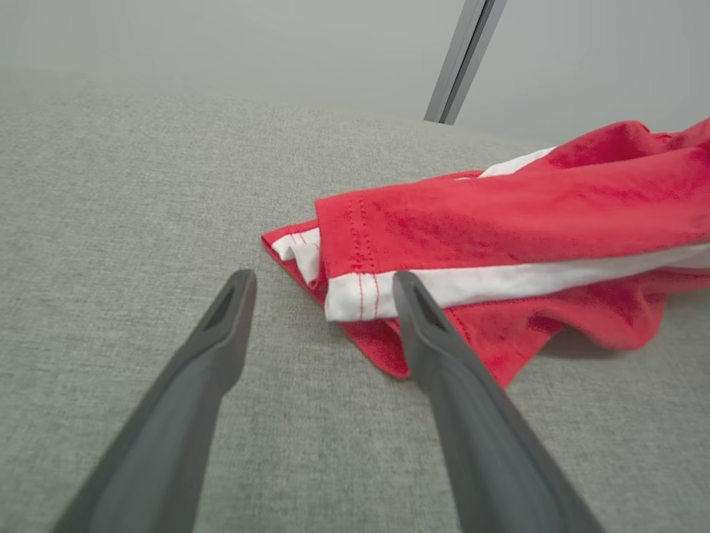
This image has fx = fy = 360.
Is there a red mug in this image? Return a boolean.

false

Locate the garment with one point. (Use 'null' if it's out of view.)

[530, 215]

